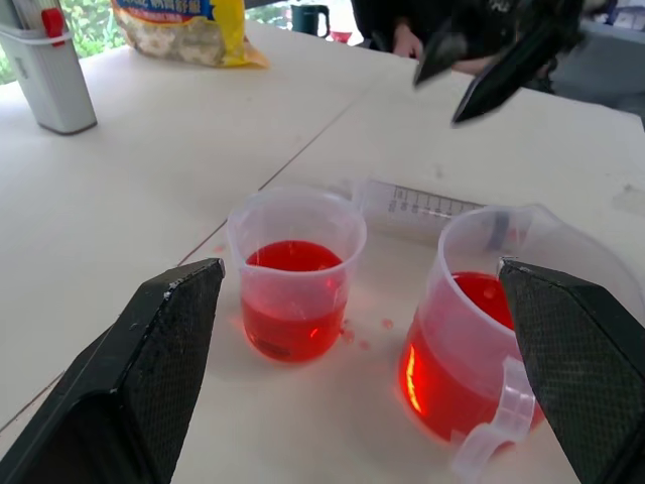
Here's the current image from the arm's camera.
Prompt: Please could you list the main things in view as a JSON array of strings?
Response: ["small plastic cup", "plastic jug with a handle", "syringe", "table", "yellow and clear bag", "white container", "gripper fingers", "person"]

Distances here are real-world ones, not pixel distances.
Prompt: How far is pixel <120, 344> to pixel <246, 285>?
Response: Approx. 0.154 meters

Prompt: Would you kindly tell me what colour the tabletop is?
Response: The tabletop is white or off-white.

Prompt: What distance is there between the syringe barrel at <413, 207> and the smaller cup at <294, 273>?
Response: Approx. 0.177 meters

Prompt: Distance of the smaller cup at <294, 273> from the lens?
Response: Approx. 0.195 meters

Prompt: Which one is more distant from the lens: pixel <246, 285> or pixel <148, 464>?
Response: Pixel <246, 285>

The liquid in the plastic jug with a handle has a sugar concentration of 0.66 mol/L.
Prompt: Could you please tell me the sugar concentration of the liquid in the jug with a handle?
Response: The sugar concentration of the liquid in the jug is 0.66 mol/L.

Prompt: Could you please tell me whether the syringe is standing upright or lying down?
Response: The syringe is lying down on the table.

